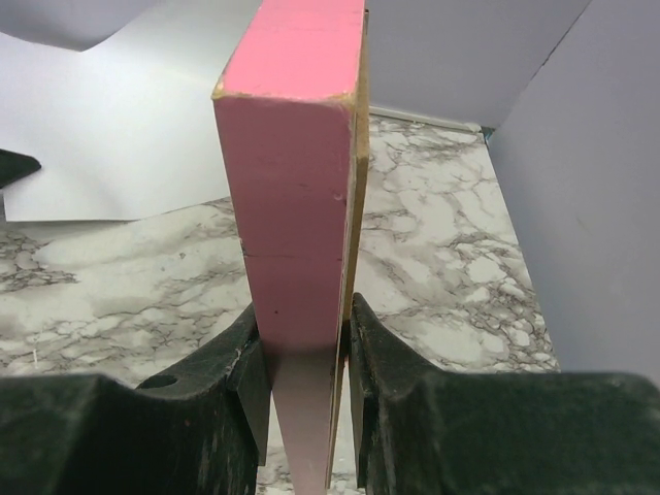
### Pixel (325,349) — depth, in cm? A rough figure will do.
11 centimetres

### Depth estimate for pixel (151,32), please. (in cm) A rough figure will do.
56 centimetres

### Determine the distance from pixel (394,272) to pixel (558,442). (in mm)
482 millimetres

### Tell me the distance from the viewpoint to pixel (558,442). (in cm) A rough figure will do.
3 centimetres

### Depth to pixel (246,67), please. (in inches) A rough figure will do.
3 inches

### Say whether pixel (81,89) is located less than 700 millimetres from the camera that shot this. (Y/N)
Y

